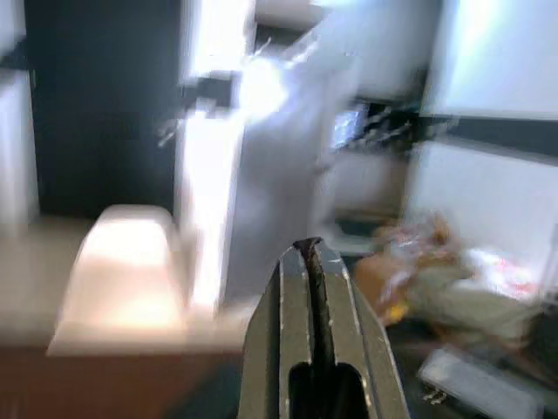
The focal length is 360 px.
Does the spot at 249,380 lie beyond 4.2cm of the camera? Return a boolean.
true
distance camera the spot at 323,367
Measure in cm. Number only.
6.7
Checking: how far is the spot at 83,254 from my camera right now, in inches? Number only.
37.8
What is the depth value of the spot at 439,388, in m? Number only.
0.543
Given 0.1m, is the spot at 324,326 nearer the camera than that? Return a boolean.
true
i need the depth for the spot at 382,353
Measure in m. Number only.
0.069
